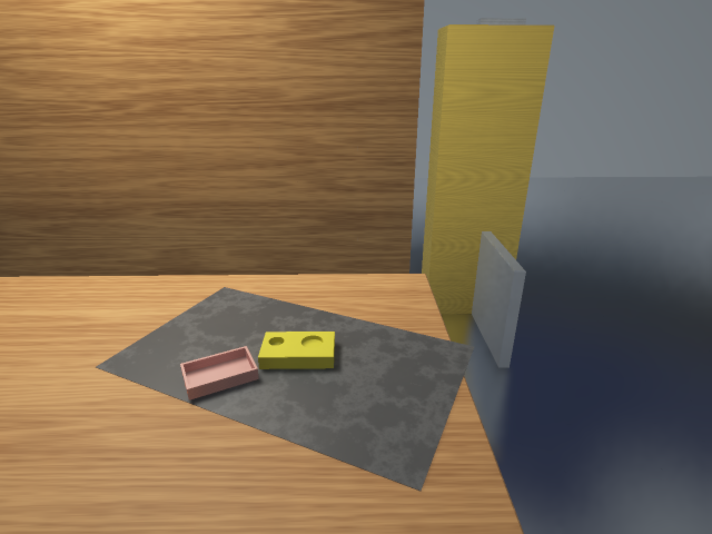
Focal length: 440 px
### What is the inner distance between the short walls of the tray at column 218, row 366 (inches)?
2.9

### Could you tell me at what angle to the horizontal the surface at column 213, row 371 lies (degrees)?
2

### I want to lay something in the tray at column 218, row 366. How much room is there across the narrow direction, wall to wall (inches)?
1.8

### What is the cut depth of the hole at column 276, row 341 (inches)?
0.3

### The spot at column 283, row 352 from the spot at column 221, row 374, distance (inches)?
3.0

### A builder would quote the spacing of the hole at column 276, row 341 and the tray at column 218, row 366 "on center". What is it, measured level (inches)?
3.1

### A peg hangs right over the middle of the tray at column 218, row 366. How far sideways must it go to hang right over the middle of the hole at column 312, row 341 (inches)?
4.6

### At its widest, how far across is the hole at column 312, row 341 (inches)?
1.1

